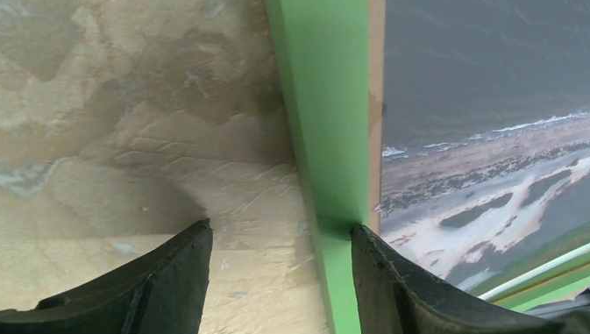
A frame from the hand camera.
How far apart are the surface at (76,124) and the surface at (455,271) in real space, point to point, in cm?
roughly 23.2 centimetres
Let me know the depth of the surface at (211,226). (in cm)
That's 15.2 centimetres.
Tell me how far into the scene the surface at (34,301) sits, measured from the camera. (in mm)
Depth: 146 millimetres.
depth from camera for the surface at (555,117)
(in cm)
I'd say 17.1 centimetres.
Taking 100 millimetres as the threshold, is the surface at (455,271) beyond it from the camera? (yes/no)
Yes.
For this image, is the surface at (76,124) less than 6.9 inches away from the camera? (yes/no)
Yes.
